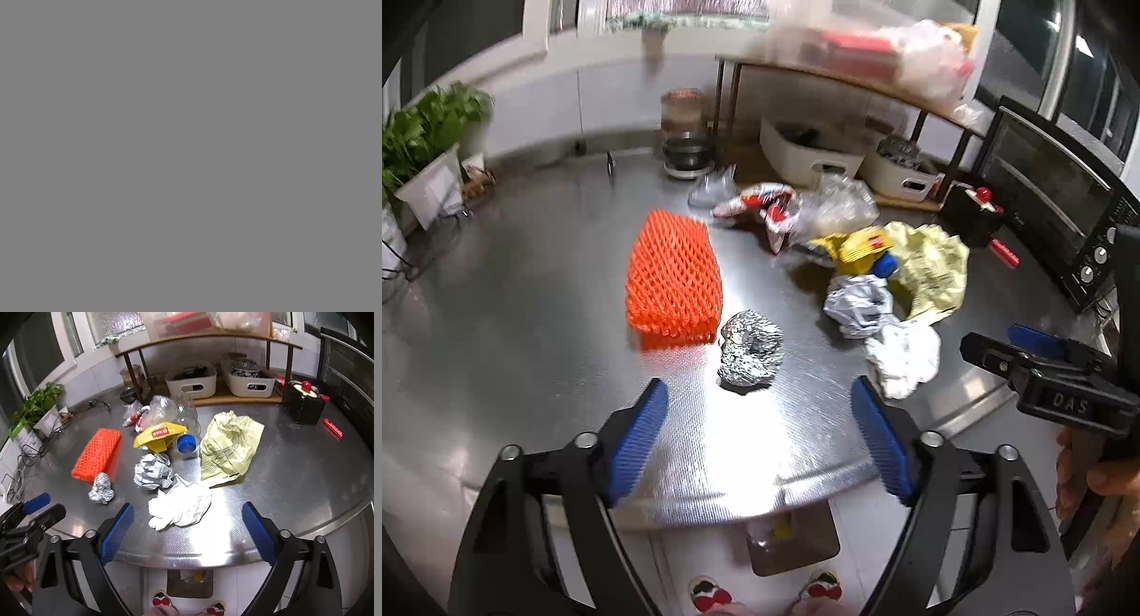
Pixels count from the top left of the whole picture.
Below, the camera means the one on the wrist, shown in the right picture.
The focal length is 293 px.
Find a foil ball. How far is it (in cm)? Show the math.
Pixel: (751, 348)
Edges: (721, 349), (780, 354)
Apparent size = √((780 − 721)² + (354 − 349)²) = 59 px
Actual size ≈ 4.4 cm
Distance = focal length × actual size ÷ apparent size = 293 × 4.4 ÷ 59 = 21.9 cm
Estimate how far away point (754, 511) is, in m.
0.15
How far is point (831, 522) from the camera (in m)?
0.49
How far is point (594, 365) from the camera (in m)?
0.20
